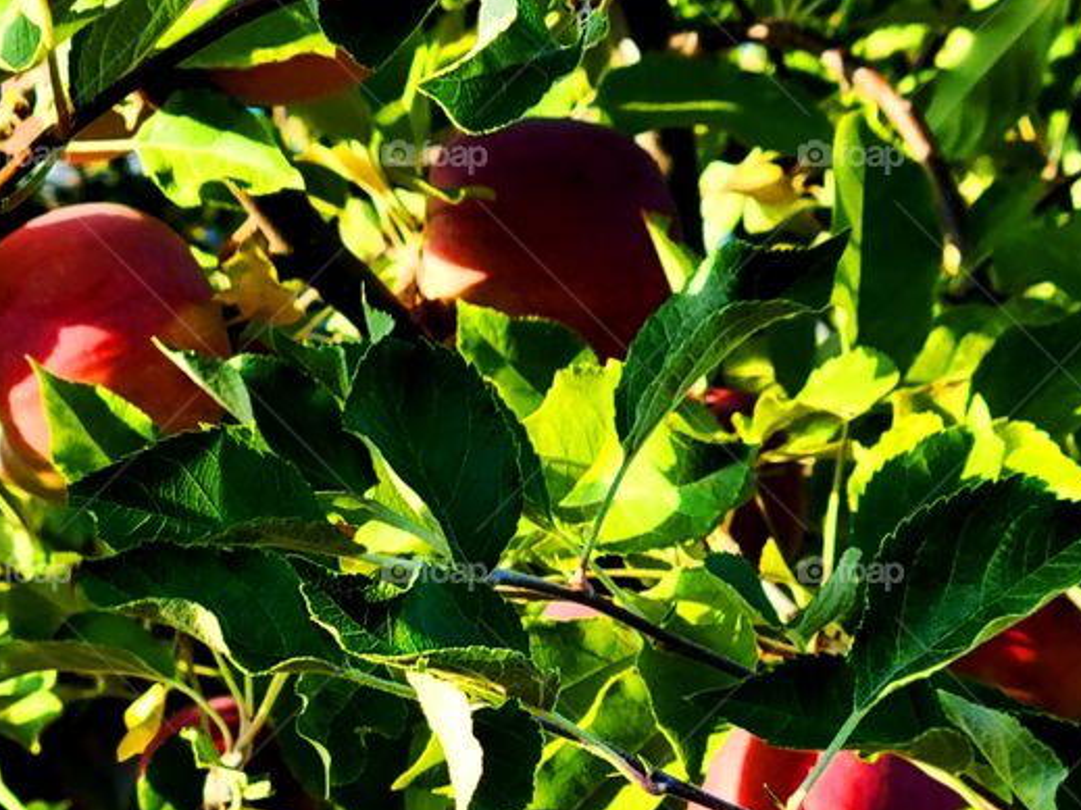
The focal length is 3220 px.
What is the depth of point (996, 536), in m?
0.634
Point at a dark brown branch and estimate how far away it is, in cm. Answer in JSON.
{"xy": [617, 615], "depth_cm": 69.1}
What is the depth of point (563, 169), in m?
0.922
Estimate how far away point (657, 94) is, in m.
0.953
